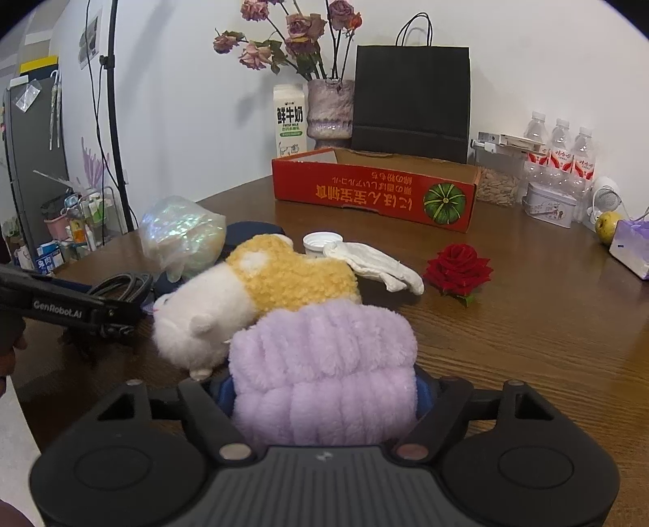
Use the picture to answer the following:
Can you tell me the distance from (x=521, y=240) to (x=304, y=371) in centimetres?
40.6

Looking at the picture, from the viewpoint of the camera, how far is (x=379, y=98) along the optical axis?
0.528 m

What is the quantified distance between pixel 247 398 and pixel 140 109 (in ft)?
4.861

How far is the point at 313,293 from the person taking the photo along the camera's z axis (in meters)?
0.170

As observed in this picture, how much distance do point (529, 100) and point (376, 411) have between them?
0.725m

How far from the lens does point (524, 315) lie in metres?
0.219

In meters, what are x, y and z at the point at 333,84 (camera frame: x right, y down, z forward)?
(0.017, -0.447, 0.536)

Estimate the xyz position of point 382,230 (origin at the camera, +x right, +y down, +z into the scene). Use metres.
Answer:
(0.072, -0.078, 0.370)

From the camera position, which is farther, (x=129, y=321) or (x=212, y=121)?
(x=212, y=121)

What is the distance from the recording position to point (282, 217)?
0.417m

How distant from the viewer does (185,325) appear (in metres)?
0.152

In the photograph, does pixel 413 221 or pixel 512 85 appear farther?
pixel 512 85

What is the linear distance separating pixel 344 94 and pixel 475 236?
431 mm

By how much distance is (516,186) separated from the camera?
48.2 cm

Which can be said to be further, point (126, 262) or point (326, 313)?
point (126, 262)

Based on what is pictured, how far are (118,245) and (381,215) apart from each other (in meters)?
0.391

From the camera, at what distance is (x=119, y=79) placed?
3.111ft

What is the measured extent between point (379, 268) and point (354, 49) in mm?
697

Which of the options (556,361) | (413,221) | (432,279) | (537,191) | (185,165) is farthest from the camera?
(185,165)

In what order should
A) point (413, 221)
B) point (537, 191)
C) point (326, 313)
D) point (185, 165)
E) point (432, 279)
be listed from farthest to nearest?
1. point (185, 165)
2. point (537, 191)
3. point (413, 221)
4. point (432, 279)
5. point (326, 313)

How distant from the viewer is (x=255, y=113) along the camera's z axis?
782mm

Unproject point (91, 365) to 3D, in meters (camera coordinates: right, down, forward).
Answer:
(-0.175, 0.054, 0.171)

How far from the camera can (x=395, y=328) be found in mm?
117
